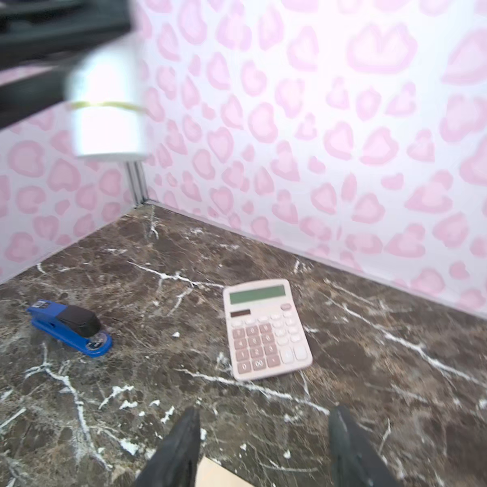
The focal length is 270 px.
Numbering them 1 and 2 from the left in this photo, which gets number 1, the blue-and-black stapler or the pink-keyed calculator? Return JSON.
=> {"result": "the blue-and-black stapler"}
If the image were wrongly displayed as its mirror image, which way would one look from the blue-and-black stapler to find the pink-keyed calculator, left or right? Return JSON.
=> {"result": "left"}
